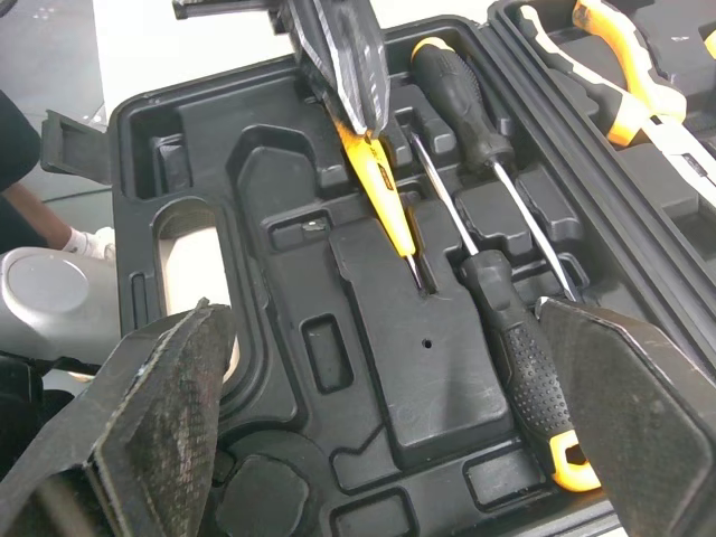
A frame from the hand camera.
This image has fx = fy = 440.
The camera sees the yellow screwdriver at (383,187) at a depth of 188 mm.
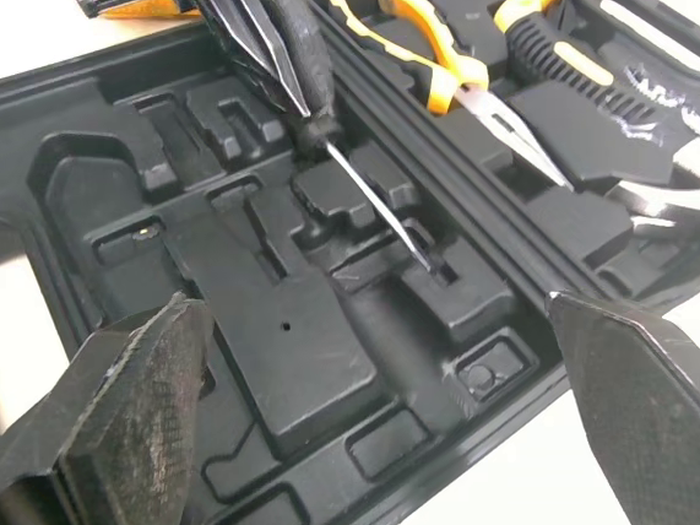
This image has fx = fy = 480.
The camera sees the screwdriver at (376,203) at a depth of 195 mm.
